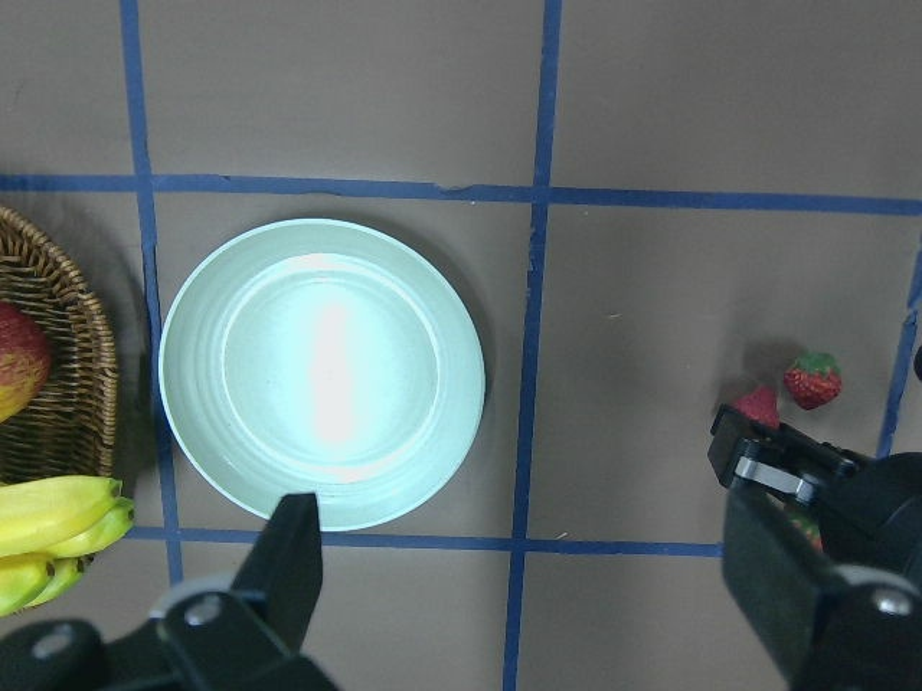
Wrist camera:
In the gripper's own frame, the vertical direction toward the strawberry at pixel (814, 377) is down.
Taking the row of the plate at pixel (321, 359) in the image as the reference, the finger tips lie below it.
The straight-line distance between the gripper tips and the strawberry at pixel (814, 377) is 0.31 m.
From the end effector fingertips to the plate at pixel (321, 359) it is 0.29 m.
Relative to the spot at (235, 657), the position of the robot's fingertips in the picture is higher.
